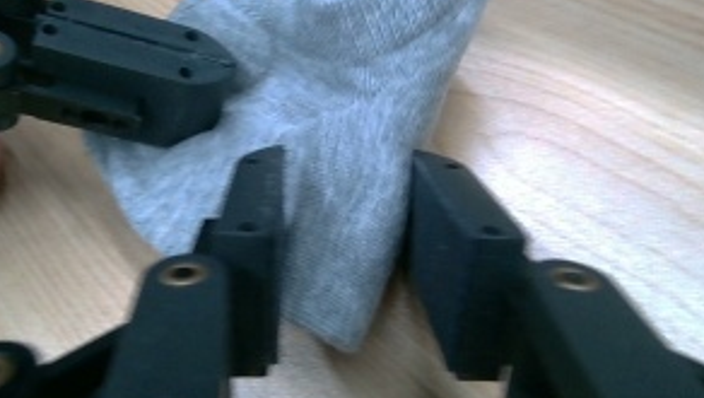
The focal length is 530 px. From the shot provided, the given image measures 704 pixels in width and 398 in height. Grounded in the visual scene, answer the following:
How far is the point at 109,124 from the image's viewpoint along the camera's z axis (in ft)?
0.330

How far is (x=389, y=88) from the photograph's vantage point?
0.096 m

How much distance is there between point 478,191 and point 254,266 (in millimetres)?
35

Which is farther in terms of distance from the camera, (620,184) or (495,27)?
(495,27)

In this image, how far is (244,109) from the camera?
0.105 meters

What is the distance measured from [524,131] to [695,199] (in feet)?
0.113

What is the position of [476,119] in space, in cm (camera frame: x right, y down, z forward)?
(2.9, -1.9, 12.5)

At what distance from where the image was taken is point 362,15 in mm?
96

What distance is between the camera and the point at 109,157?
0.353 ft

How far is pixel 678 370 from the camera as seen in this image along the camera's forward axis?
0.053 meters

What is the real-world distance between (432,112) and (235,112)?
0.130 ft

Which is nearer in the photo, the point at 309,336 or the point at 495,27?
the point at 309,336

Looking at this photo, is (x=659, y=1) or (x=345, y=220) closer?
(x=345, y=220)

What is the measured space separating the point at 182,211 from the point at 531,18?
100 millimetres

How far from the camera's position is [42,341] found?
0.117 metres

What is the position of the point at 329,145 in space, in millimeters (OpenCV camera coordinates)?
(-4, -10, 94)

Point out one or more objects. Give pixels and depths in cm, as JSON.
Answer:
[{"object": "sock", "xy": [360, 42], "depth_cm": 9.8}]

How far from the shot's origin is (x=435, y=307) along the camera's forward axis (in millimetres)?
82
